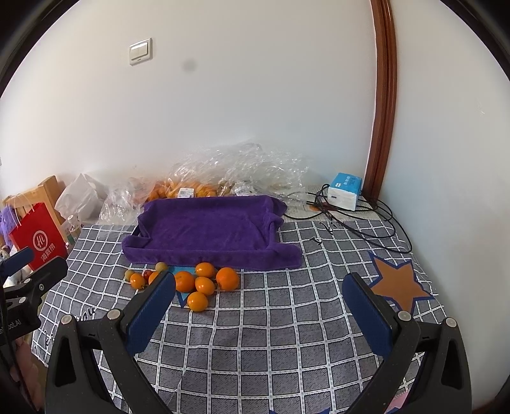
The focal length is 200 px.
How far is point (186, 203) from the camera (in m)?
0.518
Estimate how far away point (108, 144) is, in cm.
55.5
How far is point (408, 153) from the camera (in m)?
0.439
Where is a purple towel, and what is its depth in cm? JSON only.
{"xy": [232, 231], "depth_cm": 45.3}
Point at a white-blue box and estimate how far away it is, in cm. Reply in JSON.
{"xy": [344, 190], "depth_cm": 51.5}
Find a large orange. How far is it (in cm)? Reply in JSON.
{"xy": [227, 278], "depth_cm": 31.6}
